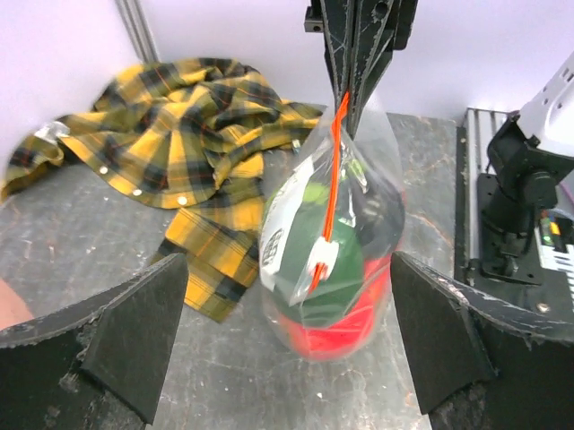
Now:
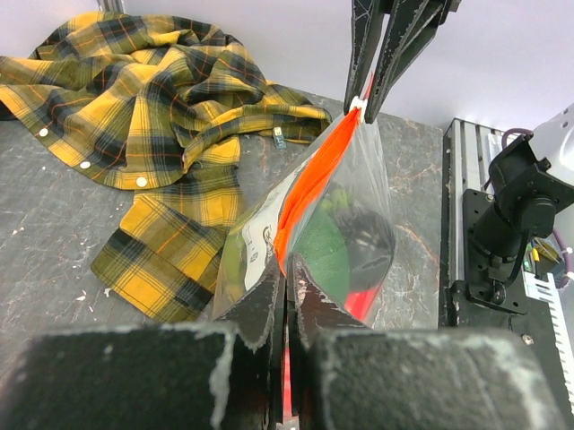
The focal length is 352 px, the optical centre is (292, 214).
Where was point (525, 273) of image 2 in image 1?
[542, 247]
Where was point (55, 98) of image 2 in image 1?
[110, 141]
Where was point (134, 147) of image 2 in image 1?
[174, 172]
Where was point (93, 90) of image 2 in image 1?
[139, 130]
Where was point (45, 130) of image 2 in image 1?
[105, 168]
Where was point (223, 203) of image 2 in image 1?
[251, 211]
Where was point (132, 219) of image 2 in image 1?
[174, 230]
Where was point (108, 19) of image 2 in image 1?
[147, 70]
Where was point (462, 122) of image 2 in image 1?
[476, 111]
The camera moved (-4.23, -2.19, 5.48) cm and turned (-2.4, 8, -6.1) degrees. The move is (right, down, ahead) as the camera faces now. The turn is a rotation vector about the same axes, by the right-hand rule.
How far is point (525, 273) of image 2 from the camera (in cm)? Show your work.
Same point in image 1: (542, 247)
Lens distortion: small
Corrected for the turn = (542, 247) rotated by (2.4, -8, 6.1) degrees = (470, 252)
Shift in x = 470 − 525 = -55 px
Pixels from centre = 470 − 292 = 178 px
Depth = (focal length × move right − pixels from centre × move ahead) ÷ shift = (352 × (-4.23) − 178 × 5.48) ÷ (-55) = (-1488.96 − 975.44) ÷ (-55) = -2464.4 ÷ (-55) = 44.8 cm
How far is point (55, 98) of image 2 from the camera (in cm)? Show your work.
Same point in image 1: (110, 141)
Lens distortion: small
Corrected for the turn = (110, 141) rotated by (2.4, -8, 6.1) degrees = (51, 95)
Shift in x = 51 − 55 = -4 px, too small to triangulate
Estimated depth ≈ 51.7 cm
